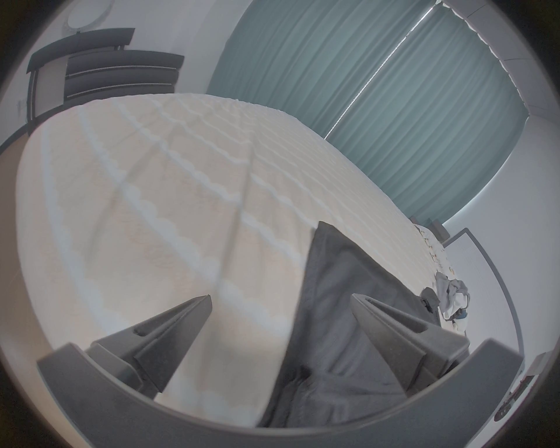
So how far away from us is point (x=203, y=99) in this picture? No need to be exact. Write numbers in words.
thirty-four centimetres
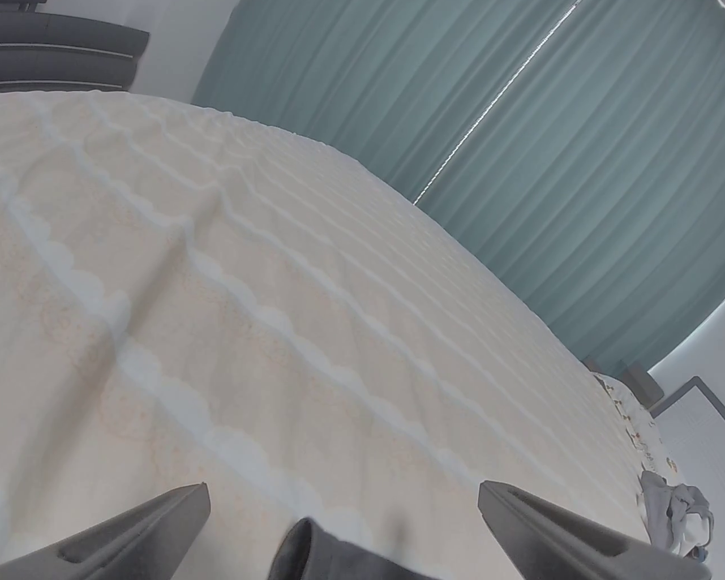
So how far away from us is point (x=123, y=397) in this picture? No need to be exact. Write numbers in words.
eight centimetres
